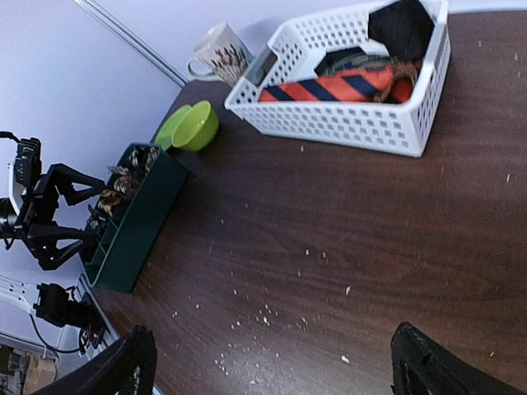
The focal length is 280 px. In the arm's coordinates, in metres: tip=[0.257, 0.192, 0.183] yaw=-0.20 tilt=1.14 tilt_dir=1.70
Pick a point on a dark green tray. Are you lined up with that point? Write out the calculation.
Dark green tray: pixel (127, 242)
Going straight down, the gripper lands at: (385, 350)
Error right in the image ≈ -0.387 m
Error up in the image ≈ 0.191 m
Image right, in the arm's axes = (cos(yaw), sin(yaw)) = (cos(-0.20), sin(-0.20)) = (0.980, -0.199)
Image up, in the arm's axes = (-sin(yaw), cos(yaw)) = (0.199, 0.980)
Move = error right × image right + error up × image up = -0.387 × (0.980, -0.199) + 0.191 × (0.199, 0.980) = (-0.341, 0.264) m
New position = tip + move = (0.257, 0.192) + (-0.341, 0.264) = (-0.084, 0.456) m
Distance to move = √((-0.341)² + 0.264²) = 0.431 m
Lined up (within 0.02 m)? 0.431 ≥ 0.02, so no
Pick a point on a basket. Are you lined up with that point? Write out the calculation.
Basket: pixel (389, 127)
Going straight down, the gripper lands at: (385, 350)
Error right in the image ≈ 0.062 m
Error up in the image ≈ 0.189 m
Image right, in the arm's axes = (cos(yaw), sin(yaw)) = (cos(-0.20), sin(-0.20)) = (0.980, -0.199)
Image up, in the arm's axes = (-sin(yaw), cos(yaw)) = (0.199, 0.980)
Move = error right × image right + error up × image up = 0.062 × (0.980, -0.199) + 0.189 × (0.199, 0.980) = (0.098, 0.173) m
New position = tip + move = (0.257, 0.192) + (0.098, 0.173) = (0.355, 0.365) m
Distance to move = √(0.098² + 0.173²) = 0.199 m
Lined up (within 0.02 m)? 0.199 ≥ 0.02, so no
